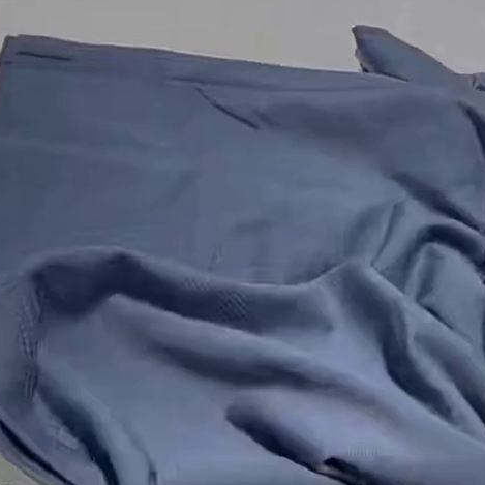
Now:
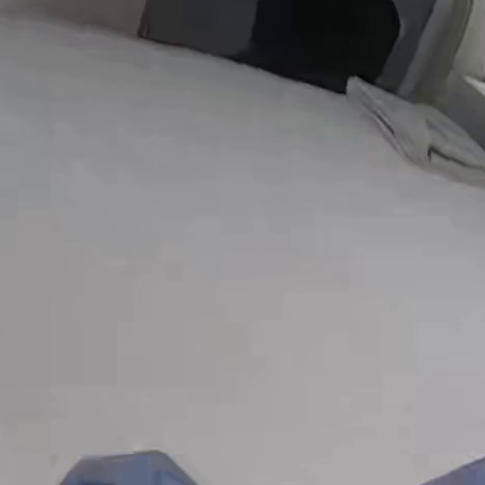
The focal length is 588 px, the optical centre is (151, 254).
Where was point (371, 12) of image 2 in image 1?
out of view
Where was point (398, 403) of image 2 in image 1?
[391, 27]
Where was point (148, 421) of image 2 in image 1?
[93, 11]
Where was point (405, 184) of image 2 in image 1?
out of view
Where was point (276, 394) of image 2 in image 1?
[245, 2]
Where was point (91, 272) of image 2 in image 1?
out of view
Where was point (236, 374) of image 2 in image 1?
out of view
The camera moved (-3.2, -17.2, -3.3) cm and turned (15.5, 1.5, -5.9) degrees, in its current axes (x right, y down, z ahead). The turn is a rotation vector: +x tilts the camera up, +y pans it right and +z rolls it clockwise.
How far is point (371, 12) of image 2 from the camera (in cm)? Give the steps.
Match in image 1: out of view, so can't triangulate
Depth ≈ 181.8 cm
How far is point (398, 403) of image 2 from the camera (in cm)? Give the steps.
Match in image 1: (391, 27)
Lens distortion: too large to triangulate
Depth ≈ 48.0 cm
